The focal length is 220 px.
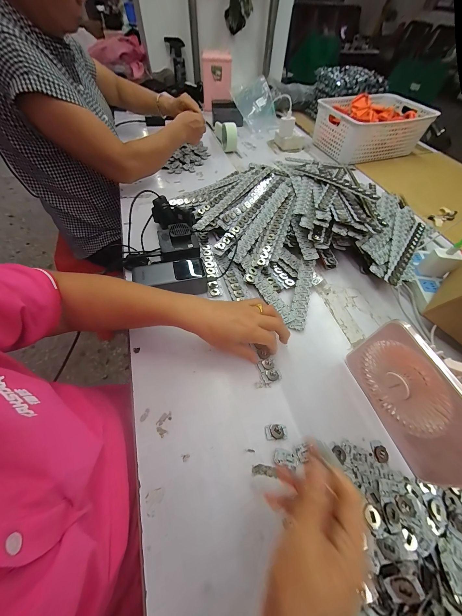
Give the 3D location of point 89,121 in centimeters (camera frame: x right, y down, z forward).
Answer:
(-31.3, -41.0, 49.0)

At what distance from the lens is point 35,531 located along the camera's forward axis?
0.506ft

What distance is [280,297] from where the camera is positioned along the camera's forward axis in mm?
434

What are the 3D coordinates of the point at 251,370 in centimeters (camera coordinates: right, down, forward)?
(3.3, 10.1, 35.9)

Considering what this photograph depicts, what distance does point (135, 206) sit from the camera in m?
0.566

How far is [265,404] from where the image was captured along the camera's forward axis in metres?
0.331

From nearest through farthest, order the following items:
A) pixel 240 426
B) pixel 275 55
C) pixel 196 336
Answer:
pixel 240 426 → pixel 196 336 → pixel 275 55

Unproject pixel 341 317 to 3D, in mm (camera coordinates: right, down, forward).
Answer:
(214, 19, 428)

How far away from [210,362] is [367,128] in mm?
884

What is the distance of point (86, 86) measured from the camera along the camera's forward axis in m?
0.638

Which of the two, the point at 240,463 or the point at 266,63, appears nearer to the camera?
the point at 240,463

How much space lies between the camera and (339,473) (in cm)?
19.5

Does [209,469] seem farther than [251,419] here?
No

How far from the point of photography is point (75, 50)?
662 mm

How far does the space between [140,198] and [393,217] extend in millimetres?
652

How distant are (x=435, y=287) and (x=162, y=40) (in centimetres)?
144.6

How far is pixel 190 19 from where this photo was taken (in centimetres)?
94.7

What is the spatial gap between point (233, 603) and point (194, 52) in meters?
1.698

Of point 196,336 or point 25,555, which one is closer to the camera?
point 25,555

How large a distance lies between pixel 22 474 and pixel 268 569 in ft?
0.670

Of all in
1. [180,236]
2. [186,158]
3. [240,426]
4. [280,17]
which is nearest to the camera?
[240,426]

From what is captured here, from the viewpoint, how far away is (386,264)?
0.451 meters

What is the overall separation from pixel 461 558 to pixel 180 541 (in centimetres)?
30.7
